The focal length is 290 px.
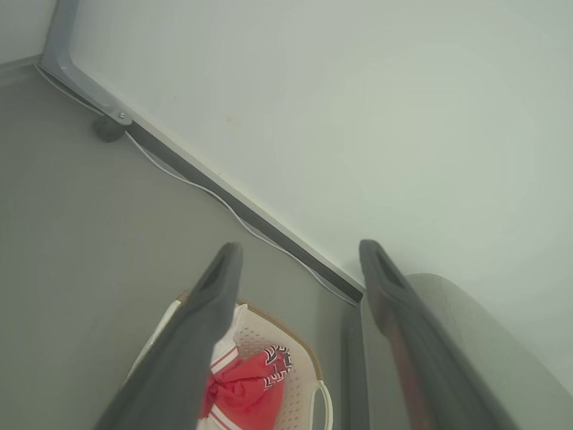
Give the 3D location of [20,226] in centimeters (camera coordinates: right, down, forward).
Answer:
(-42.1, 1.9, 47.5)

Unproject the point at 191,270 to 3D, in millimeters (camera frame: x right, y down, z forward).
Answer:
(-198, 118, 632)

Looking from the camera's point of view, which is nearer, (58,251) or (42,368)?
(42,368)

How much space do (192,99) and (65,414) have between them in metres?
0.59

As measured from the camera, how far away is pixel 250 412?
461 mm

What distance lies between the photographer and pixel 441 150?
0.62 m

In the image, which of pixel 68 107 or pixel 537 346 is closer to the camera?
pixel 68 107

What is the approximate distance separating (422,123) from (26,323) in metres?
0.75

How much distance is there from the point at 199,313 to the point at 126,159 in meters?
0.71

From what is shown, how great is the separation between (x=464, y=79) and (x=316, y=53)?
28.9 centimetres

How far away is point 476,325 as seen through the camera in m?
0.59

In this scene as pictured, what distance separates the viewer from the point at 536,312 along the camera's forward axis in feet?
2.87

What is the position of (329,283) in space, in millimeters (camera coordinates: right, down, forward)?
(139, 218, 933)

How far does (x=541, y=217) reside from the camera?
671 millimetres

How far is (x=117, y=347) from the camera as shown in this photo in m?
0.47

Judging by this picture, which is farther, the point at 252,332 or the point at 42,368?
the point at 252,332

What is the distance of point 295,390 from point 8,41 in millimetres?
784

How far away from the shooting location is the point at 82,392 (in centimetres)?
40.9

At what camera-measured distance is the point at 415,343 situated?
6.9 cm

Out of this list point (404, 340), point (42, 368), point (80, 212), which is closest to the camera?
point (404, 340)

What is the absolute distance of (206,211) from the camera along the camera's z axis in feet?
2.49

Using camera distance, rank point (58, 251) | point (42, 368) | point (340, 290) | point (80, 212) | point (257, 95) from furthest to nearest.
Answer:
1. point (340, 290)
2. point (257, 95)
3. point (80, 212)
4. point (58, 251)
5. point (42, 368)

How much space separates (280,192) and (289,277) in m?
0.24
